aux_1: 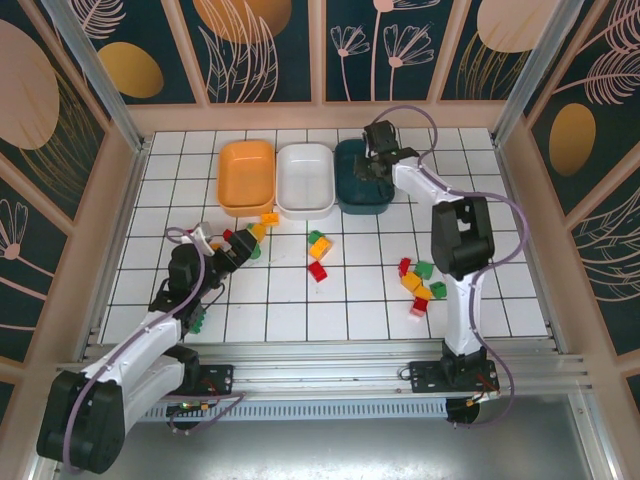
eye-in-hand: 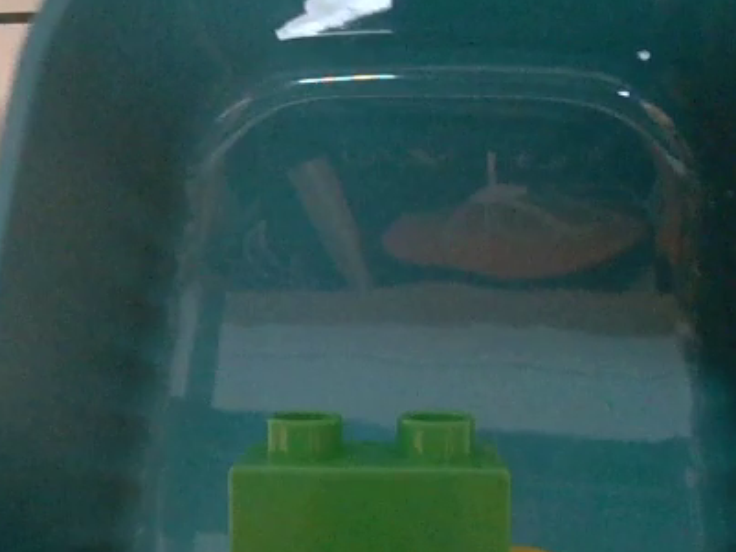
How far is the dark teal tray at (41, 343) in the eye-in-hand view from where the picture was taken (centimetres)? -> 14.9 cm
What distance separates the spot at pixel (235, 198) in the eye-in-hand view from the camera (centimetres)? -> 20.1 cm
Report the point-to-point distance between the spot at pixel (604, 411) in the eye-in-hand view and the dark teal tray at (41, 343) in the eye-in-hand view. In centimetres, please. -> 13.0 cm
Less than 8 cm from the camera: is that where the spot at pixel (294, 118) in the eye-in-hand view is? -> nope
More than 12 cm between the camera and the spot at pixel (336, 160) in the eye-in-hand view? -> yep
